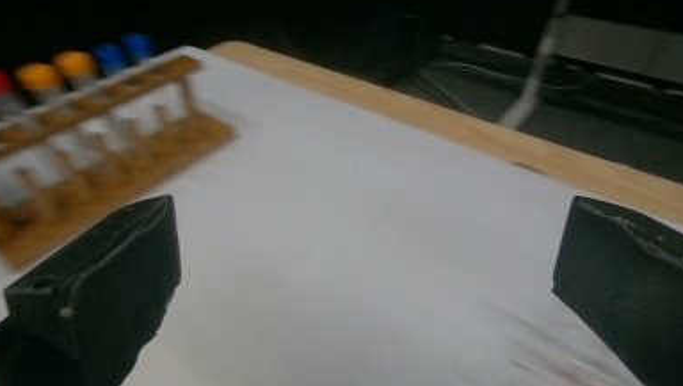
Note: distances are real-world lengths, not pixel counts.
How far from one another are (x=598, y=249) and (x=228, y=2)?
56.07 inches

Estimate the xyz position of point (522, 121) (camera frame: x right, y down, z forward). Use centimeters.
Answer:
(72.5, -28.7, 157.6)

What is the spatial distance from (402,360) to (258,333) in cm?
10.0

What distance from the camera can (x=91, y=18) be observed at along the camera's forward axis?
825mm

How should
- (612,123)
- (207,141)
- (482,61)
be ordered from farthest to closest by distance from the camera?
(482,61), (612,123), (207,141)

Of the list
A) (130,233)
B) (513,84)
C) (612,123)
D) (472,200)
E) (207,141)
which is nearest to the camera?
(130,233)

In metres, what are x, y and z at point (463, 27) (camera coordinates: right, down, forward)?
(0.660, -0.898, 2.106)

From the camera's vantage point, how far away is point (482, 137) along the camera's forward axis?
0.481 meters

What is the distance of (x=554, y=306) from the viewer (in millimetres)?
290

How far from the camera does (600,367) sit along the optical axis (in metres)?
0.258

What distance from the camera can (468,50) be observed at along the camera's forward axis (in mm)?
2090

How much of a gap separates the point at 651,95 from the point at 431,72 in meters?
0.959

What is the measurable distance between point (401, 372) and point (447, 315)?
0.056 meters

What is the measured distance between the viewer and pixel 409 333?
273mm

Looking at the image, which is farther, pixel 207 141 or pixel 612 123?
pixel 612 123

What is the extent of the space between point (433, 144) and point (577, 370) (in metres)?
0.253

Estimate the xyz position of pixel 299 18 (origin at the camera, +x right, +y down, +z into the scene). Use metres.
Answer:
(-0.179, -0.746, 1.634)

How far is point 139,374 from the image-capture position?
9.71 inches

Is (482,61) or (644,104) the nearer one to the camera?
(644,104)

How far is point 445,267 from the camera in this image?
1.033ft

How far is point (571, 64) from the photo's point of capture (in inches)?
73.24

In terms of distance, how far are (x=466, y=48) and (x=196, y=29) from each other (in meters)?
1.508
